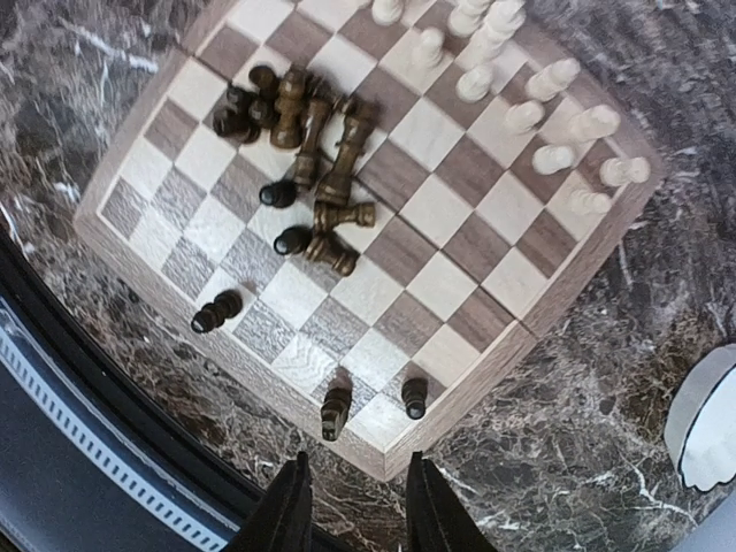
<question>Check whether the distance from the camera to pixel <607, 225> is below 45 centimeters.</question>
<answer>yep</answer>
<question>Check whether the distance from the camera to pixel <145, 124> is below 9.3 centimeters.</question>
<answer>nope</answer>
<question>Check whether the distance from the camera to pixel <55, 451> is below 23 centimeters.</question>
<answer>nope</answer>
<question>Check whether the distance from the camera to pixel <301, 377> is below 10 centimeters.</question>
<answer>nope</answer>
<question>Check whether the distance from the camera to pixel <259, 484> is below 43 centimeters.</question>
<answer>yep</answer>
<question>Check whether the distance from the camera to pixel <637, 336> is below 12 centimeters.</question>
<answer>nope</answer>
